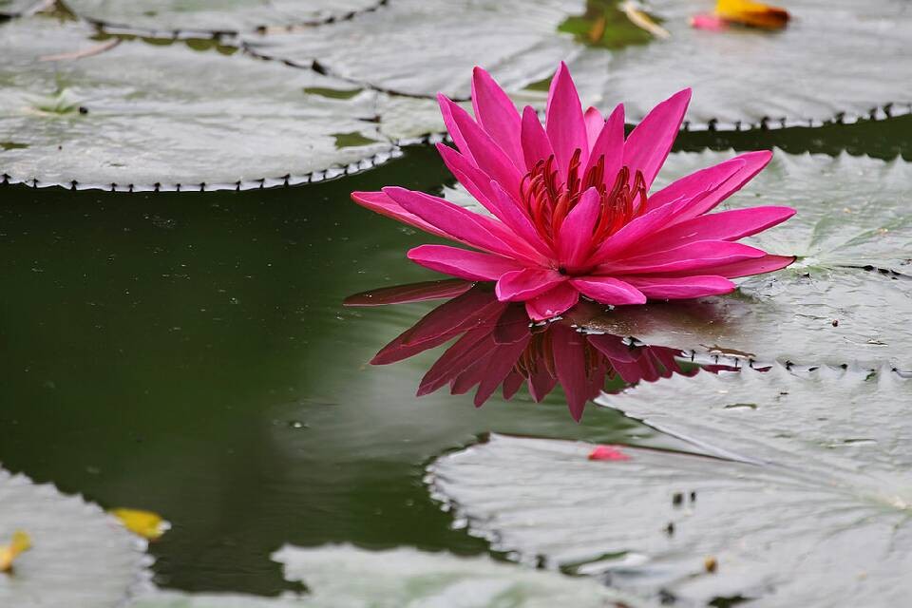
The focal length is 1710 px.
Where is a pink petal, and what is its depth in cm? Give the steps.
Location: (684, 259)
Edge pixels: (595, 273), (764, 252)
Span in pixels = sqrt((764 - 595)^2 + (273 - 252)^2) = 170 px
Real span ≈ 6.9 cm
Distance from the camera = focal length * real span / span in pixels = 1710 * 6.9 / 170 = 69.4 cm
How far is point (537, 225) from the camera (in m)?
0.706
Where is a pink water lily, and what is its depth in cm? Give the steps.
Location: (583, 207)
Edge pixels: (355, 192), (792, 260)
Span in pixels = sqrt((792 - 355)^2 + (260 - 192)^2) = 442 px
Real span ≈ 18.3 cm
Distance from the camera = focal length * real span / span in pixels = 1710 * 18.3 / 442 = 70.8 cm
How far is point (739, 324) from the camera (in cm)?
68.7
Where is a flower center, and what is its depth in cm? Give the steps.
Location: (569, 194)
Edge pixels: (521, 195), (645, 198)
Span in pixels = sqrt((645 - 521)^2 + (198 - 195)^2) = 124 px
Real span ≈ 5.1 cm
Distance from the camera = focal length * real span / span in pixels = 1710 * 5.1 / 124 = 70.3 cm
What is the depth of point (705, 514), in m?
0.574
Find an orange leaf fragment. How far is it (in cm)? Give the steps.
Location: (142, 522)
Edge pixels: (109, 511), (166, 531)
Span in pixels = sqrt((166 - 109)^2 + (531 - 511)^2) = 60 px
Real span ≈ 2.0 cm
Distance from the camera = focal length * real span / span in pixels = 1710 * 2.0 / 60 = 57.0 cm
